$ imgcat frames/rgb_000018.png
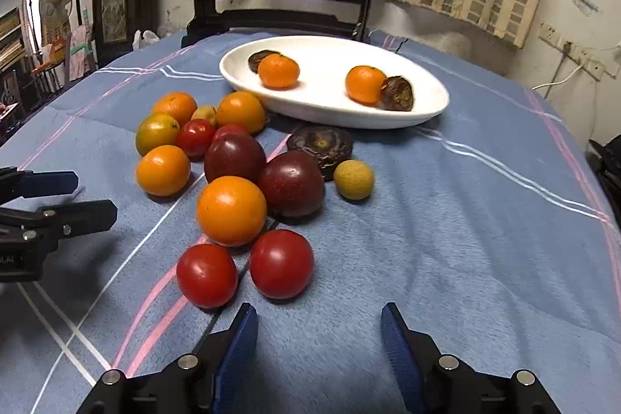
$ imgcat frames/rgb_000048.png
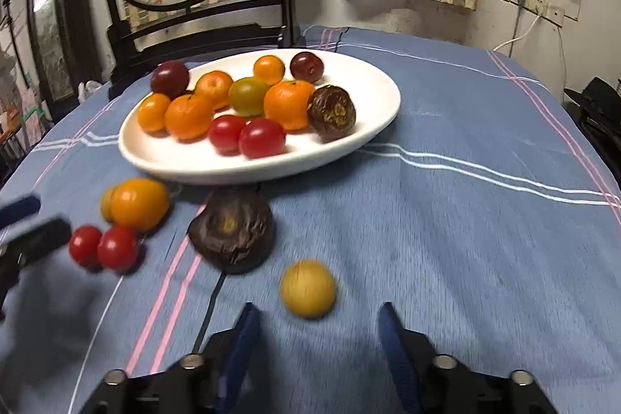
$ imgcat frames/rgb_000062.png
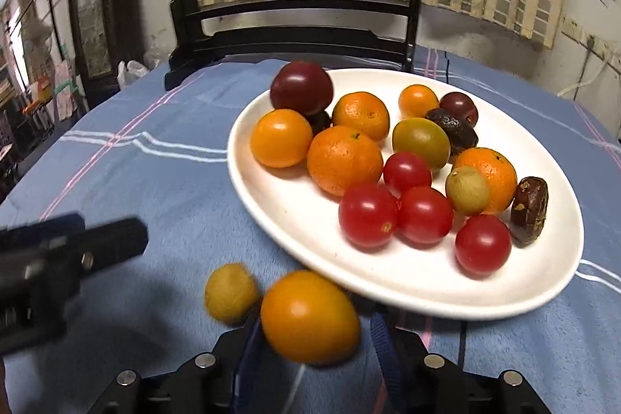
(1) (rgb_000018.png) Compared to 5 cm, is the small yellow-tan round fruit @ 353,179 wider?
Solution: no
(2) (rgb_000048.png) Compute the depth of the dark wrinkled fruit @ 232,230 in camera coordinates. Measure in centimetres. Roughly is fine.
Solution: 13 cm
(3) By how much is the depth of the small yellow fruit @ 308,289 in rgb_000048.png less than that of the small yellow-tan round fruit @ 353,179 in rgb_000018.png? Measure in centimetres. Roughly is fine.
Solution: 5 cm
